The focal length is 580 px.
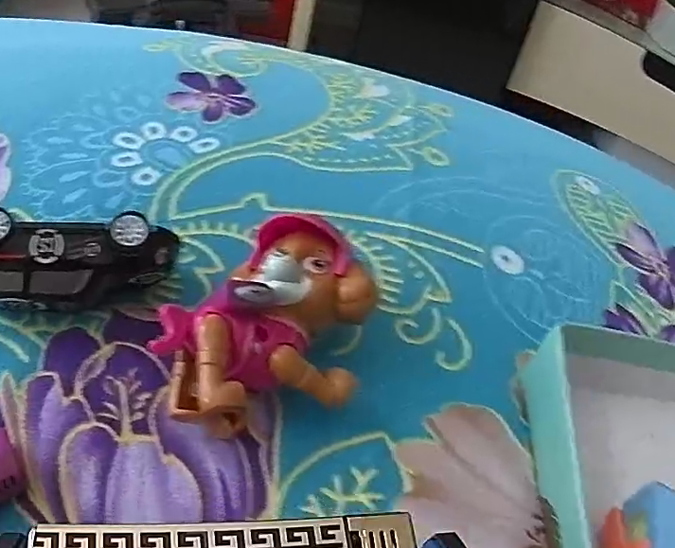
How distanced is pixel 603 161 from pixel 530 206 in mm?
105

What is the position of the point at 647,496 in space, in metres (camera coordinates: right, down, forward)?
(0.096, 0.060, 0.148)

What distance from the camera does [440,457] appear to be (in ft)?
0.575

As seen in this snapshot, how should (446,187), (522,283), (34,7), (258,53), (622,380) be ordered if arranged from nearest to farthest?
(622,380) → (522,283) → (446,187) → (258,53) → (34,7)

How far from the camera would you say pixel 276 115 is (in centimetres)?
27.4

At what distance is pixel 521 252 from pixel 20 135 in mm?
231

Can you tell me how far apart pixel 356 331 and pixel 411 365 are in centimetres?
2.2

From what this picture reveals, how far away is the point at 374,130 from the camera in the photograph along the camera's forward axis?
284 millimetres

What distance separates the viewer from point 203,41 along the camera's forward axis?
0.318m

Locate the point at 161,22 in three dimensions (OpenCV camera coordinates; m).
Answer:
(-0.283, -0.456, 0.926)

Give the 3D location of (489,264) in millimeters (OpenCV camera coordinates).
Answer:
(65, -6, 241)

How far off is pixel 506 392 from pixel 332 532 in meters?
0.110

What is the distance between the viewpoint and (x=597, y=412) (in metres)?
0.201

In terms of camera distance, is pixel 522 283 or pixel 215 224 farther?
pixel 522 283

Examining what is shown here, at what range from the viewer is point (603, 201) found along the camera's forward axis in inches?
11.89

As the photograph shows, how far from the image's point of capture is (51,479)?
0.458 ft

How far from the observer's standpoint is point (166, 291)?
19.4 cm

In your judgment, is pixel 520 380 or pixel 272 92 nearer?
pixel 520 380

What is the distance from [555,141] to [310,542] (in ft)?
0.984

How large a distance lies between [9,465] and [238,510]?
65 millimetres

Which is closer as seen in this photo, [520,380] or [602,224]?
[520,380]

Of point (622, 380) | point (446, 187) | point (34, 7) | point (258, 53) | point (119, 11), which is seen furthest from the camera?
point (34, 7)

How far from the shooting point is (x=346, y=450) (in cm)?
16.9
